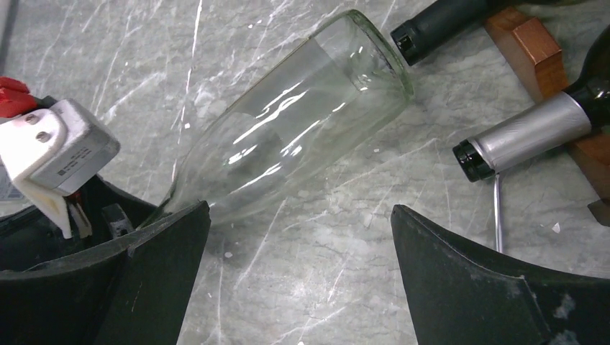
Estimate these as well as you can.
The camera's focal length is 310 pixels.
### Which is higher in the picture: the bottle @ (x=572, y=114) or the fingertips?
The bottle @ (x=572, y=114) is higher in the picture.

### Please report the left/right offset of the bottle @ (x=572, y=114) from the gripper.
With respect to the gripper tips, the lateral displacement of the bottle @ (x=572, y=114) is 6.0 inches to the right.

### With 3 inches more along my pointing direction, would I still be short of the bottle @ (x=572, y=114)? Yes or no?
no

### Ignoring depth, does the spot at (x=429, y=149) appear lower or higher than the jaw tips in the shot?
The spot at (x=429, y=149) is higher in the shot.

